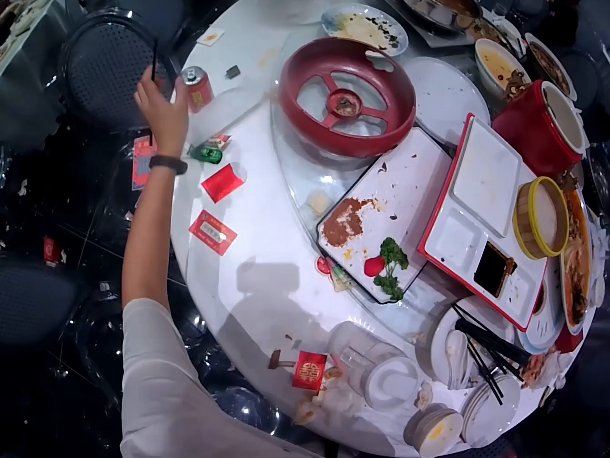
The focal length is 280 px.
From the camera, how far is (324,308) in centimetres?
53.4

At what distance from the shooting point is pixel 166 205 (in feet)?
1.218

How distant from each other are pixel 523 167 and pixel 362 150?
1.269 ft

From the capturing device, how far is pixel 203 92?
0.512 meters

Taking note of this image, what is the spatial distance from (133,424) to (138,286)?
188mm

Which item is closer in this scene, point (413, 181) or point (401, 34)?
point (413, 181)

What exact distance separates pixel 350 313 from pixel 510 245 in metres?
0.362

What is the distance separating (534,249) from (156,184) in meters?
0.721

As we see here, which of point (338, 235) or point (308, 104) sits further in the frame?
point (308, 104)

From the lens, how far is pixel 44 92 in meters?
0.913

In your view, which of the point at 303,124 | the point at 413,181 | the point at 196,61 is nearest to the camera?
the point at 303,124

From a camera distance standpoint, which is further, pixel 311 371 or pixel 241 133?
pixel 241 133

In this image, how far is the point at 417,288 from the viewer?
56.6cm

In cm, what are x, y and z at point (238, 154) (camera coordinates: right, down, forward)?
(-14.0, -15.8, 56.7)

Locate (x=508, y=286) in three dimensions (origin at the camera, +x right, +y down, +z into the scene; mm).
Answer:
(409, 112, 440)

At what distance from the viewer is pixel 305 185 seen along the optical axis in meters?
0.566

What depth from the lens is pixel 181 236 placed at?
53.2 cm

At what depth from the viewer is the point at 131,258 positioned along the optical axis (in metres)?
0.323

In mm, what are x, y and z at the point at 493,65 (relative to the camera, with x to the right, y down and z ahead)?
(613, -504, 617)

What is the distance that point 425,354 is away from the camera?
54.1 centimetres

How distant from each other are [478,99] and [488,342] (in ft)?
2.057

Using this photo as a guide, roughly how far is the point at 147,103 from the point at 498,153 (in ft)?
2.157

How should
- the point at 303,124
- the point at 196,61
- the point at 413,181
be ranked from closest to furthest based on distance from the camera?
1. the point at 303,124
2. the point at 413,181
3. the point at 196,61
